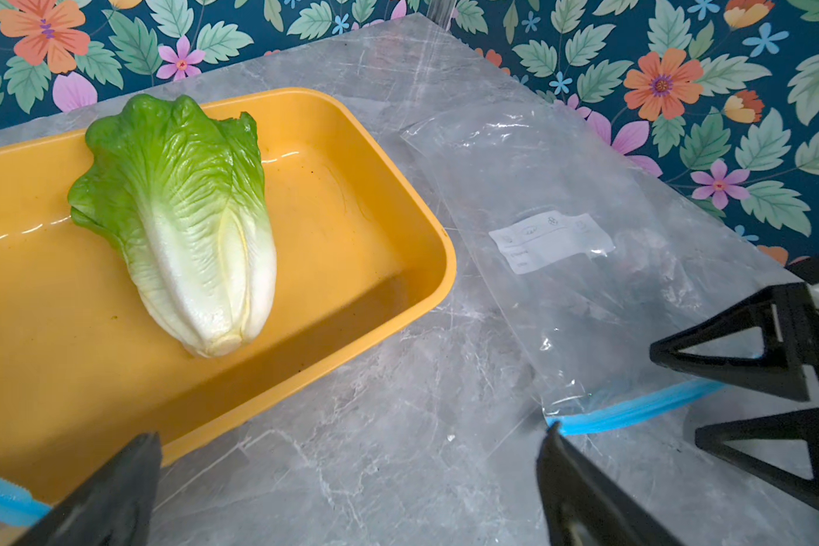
### how far r the fingers from the cabbage @ <169, 193>
Answer in metres.
about 0.223 m

### The yellow tray @ <6, 363> — how far ahead of the fingertips along the approach axis? Answer in metres.
about 0.139 m

### The gripper must shift which way to line up with the yellow tray @ <6, 363>, left or right?
left

